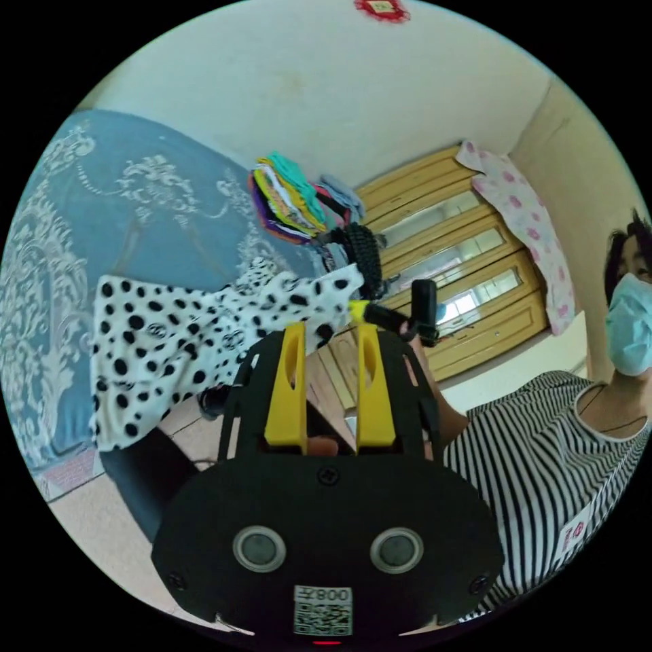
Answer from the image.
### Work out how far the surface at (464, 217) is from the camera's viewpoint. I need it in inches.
66.7

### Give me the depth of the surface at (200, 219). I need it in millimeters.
624

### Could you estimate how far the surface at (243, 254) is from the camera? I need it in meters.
0.804

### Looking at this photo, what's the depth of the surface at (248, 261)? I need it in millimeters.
817

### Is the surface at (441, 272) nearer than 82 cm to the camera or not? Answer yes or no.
no

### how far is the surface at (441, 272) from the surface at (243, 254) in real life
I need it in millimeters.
2058

